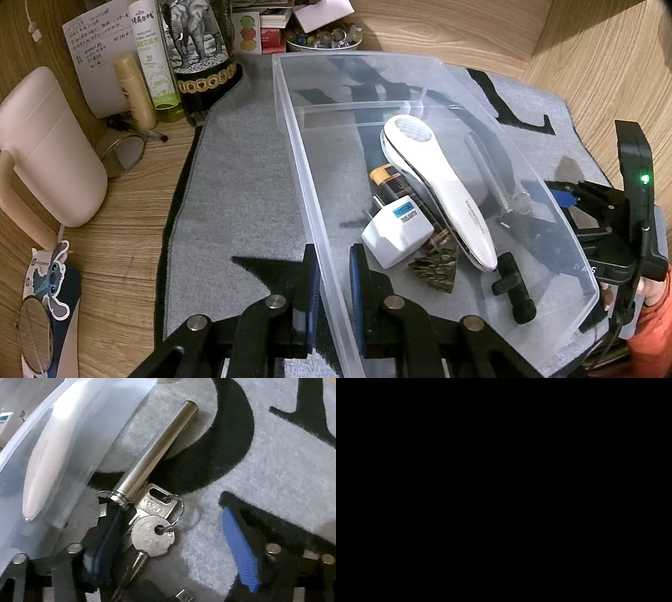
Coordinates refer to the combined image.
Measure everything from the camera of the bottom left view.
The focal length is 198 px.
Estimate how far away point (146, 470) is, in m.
0.128
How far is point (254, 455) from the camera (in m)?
0.145
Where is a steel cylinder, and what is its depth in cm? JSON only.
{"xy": [158, 454], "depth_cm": 13.5}
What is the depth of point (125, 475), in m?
0.125
